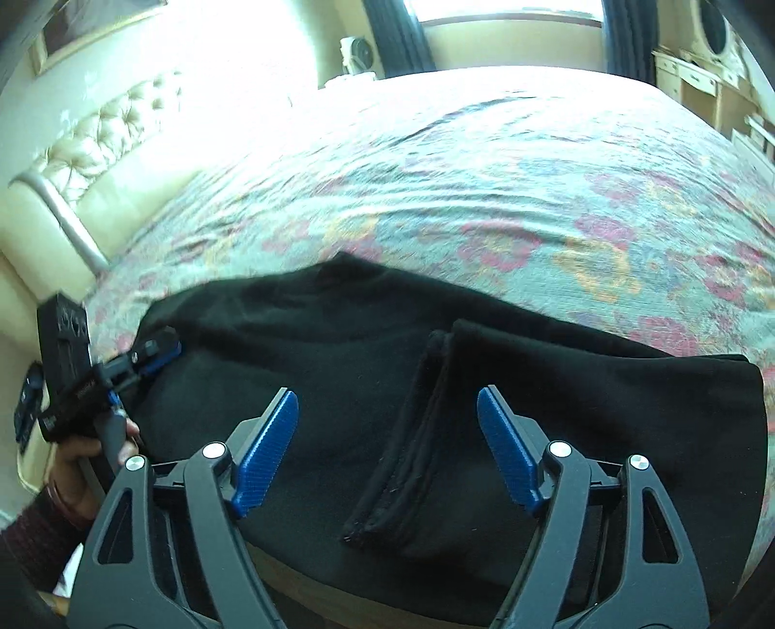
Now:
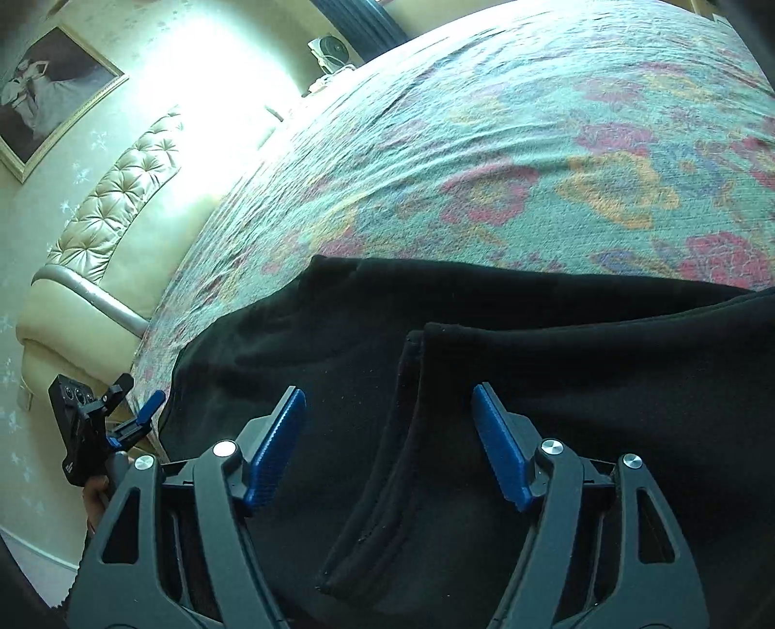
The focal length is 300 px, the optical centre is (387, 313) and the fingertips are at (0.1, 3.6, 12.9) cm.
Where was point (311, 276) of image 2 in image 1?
[335, 267]
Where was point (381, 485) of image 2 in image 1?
[399, 456]
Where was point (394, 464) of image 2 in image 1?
[410, 441]
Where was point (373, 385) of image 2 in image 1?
[391, 372]
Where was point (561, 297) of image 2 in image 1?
[549, 334]
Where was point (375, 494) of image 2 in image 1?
[393, 463]
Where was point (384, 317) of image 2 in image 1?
[409, 320]
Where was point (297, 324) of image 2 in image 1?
[317, 306]
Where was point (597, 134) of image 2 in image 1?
[593, 223]
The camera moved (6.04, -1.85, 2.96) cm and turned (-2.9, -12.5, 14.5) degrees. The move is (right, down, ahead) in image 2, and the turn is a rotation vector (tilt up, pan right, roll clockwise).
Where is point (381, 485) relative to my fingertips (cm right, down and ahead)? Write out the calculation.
Same point in image 1: (399, 456)
Lens distortion: large, but it has little effect on this depth
Without the rotation = (399, 456) rotated by (2.9, 12.5, -14.5) degrees = (500, 428)
Parallax in x = 500 - 381 = 119 px
Pixels from centre = 500 - 387 = 113 px
Depth = (focal length * move right - pixels from centre * move ahead) / parallax = (300 * 6.04 - 113 * 2.96) / 119 = (1812 - 334.48) / 119 = 1477.52 / 119 = 12.4 cm
Right of the camera ≈ -0.2 cm
Down from the camera ≈ 8.1 cm
From the fingertips = (right, down, depth) - fingertips = (-0.2, 8.1, 12.4) - (0.1, 3.6, 12.9) = (-0.3, 4.5, -0.5) cm
If I closed now, would that point be between the fingertips? no
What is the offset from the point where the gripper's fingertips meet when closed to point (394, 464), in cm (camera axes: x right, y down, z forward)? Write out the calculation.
Same point in image 1: (410, 441)
Lens distortion: small
Without the rotation = (410, 441) rotated by (2.9, 12.5, -14.5) degrees = (507, 411)
Parallax in x = 507 - 394 = 113 px
Pixels from centre = 507 - 387 = 120 px
Depth = (focal length * move right - pixels from centre * move ahead) / parallax = (300 * 6.04 - 120 * 2.96) / 113 = (1812 - 355.2) / 113 = 1456.8 / 113 = 12.9 cm
Right of the camera ≈ 0.3 cm
Down from the camera ≈ 7.1 cm
From the fingertips = (right, down, depth) - fingertips = (0.3, 7.1, 12.9) - (0.1, 3.6, 12.9) = (0.2, 3.5, 0.0) cm
If I closed now, would that point be between the fingertips? no
